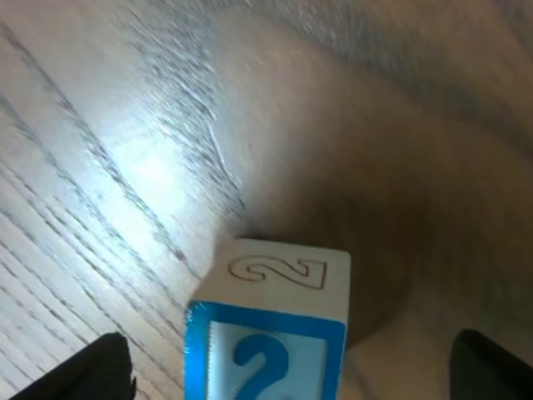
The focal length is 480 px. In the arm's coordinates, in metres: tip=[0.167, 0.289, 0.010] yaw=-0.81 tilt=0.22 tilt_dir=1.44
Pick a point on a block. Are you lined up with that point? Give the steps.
Block: at (267, 306)
Spot straight below the gripper: (283, 368)
Error right in the image ~ -0.002 m
Error up in the image ~ 0.017 m
Image right, in the arm's axes = (cos(yaw), sin(yaw)) = (cos(-0.81), sin(-0.81)) = (0.689, -0.724)
Image up, in the arm's axes = (-sin(yaw), cos(yaw)) = (0.724, 0.689)
Move = error right * image right + error up * image up = -0.002 * (0.689, -0.724) + 0.017 * (0.724, 0.689) = (0.011, 0.013) m
New position = tip + move = (0.167, 0.289) + (0.011, 0.013) = (0.178, 0.302) m
Length of the move = sqrt(0.011**2 + 0.013**2) = 0.017 m
Lined up (within 0.02 m)? 0.017 < 0.02, so yes
